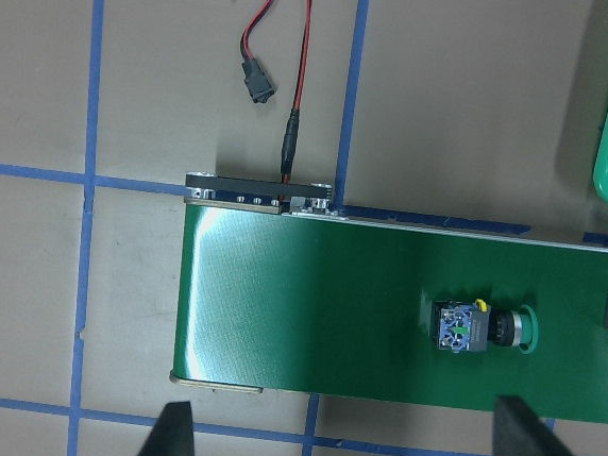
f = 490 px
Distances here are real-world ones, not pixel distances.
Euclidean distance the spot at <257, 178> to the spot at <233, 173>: 2.4 centimetres
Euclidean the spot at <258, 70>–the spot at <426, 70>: 15.4 centimetres
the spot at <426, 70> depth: 45.6 centimetres
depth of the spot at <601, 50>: 45.3 centimetres
